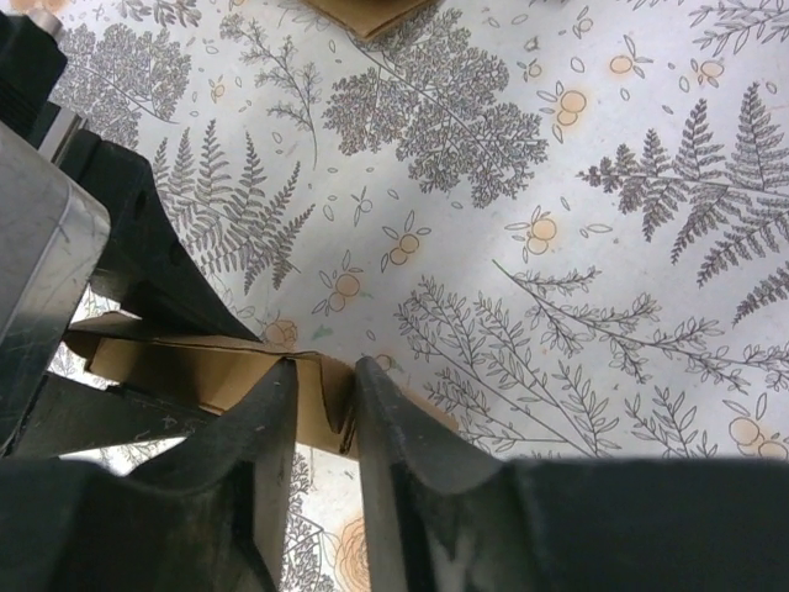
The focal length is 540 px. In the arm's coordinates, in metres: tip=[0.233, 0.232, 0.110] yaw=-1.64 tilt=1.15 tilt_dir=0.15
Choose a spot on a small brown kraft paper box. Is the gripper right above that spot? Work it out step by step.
Small brown kraft paper box: at (205, 370)
Where the gripper would land: (325, 367)
Gap right in the picture ≈ -0.048 m
Gap up in the picture ≈ 0.002 m
Picture right, in the arm's axes = (cos(yaw), sin(yaw)) = (cos(-1.64), sin(-1.64)) = (-0.069, -0.998)
Picture up, in the arm's axes = (-sin(yaw), cos(yaw)) = (0.998, -0.069)
Move = gap right × picture right + gap up × picture up = -0.048 × (-0.069, -0.998) + 0.002 × (0.998, -0.069) = (0.005, 0.048) m
Target = tip + move = (0.233, 0.232) + (0.005, 0.048) = (0.238, 0.280) m
Length of the move = √(0.005² + 0.048²) = 0.048 m
Lined up (within 0.02 m)? 0.048 ≥ 0.02, so no
